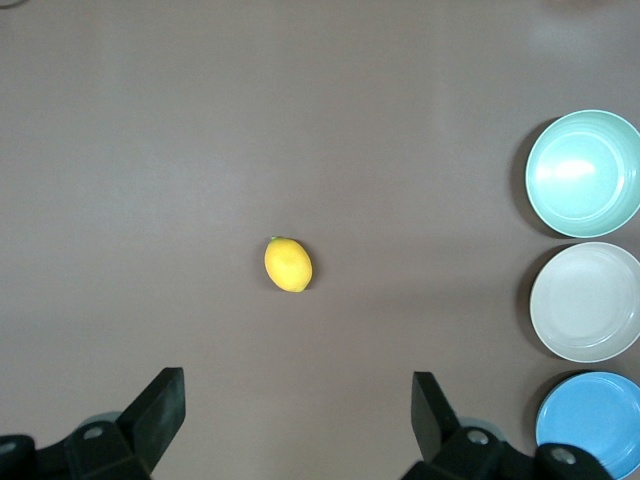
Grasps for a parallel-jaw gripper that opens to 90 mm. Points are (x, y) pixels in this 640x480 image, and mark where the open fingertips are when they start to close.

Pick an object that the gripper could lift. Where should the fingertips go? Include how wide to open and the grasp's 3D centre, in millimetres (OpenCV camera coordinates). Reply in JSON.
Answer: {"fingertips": [[262, 251], [314, 276]], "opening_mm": 90, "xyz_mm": [-53, 30, 598]}

